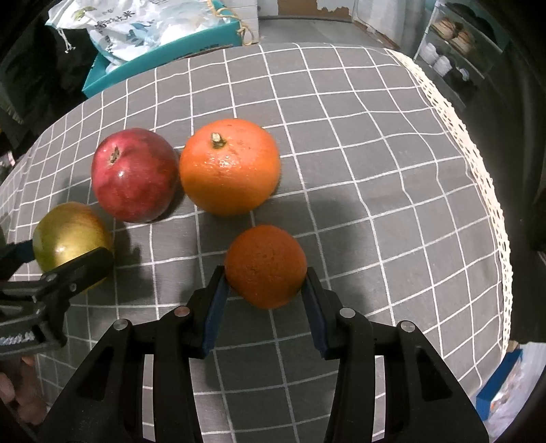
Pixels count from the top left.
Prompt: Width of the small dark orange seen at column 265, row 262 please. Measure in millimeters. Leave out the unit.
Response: 41

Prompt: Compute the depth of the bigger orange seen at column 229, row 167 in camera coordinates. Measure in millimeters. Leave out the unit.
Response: 105

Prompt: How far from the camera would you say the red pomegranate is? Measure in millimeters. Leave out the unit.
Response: 104

